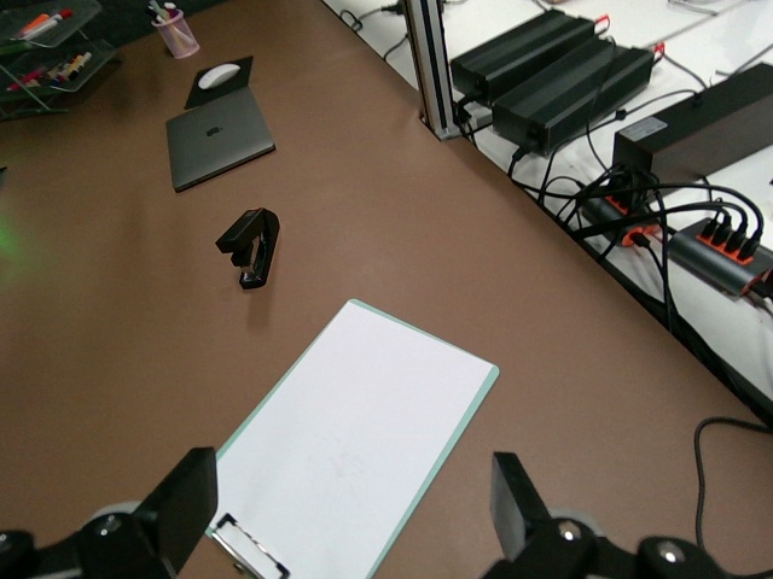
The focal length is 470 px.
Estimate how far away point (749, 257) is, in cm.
49.8
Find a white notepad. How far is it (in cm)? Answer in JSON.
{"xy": [326, 471], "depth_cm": 48.1}
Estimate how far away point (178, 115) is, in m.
1.12
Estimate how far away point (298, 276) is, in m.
0.67
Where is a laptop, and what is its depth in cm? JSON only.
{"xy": [224, 133], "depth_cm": 98.1}
